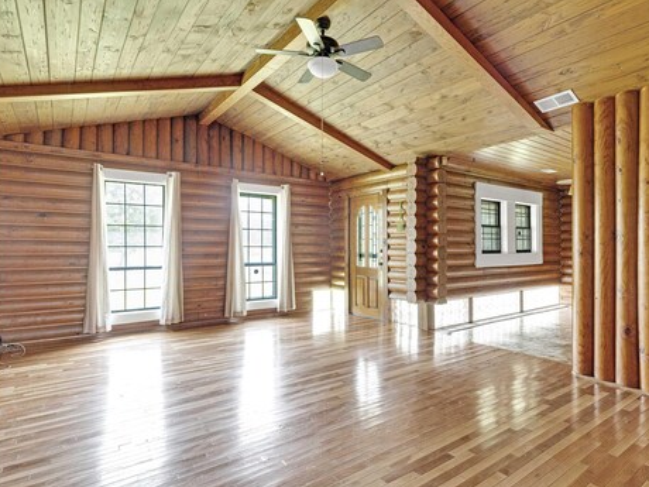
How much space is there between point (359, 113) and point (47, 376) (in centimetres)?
483

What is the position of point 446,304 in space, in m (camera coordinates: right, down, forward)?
(2.16, 1.07, 6.77)

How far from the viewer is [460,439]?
8.87ft

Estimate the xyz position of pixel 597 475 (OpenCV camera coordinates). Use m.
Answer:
(1.63, 1.38, 2.17)

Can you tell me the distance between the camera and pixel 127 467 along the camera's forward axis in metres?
2.61

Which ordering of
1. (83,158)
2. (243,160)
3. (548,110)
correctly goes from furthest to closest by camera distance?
1. (243,160)
2. (83,158)
3. (548,110)

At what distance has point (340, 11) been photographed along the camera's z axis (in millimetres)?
3807

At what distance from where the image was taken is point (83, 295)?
21.3 feet

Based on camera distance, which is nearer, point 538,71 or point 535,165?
point 538,71

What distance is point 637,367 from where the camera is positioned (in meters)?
3.45

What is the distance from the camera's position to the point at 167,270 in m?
6.97

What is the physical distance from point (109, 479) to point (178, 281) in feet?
15.5

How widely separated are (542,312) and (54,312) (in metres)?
8.91

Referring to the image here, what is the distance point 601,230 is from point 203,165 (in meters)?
6.20

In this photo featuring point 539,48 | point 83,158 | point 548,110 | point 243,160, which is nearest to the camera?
point 539,48

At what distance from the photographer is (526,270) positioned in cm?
836

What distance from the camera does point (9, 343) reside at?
235 inches

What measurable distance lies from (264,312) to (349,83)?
15.4 ft

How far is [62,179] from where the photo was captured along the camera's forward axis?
6405 millimetres

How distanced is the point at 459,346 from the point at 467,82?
3.41m

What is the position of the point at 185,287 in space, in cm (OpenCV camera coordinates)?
(-233, 76, 721)

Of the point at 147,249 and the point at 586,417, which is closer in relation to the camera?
the point at 586,417
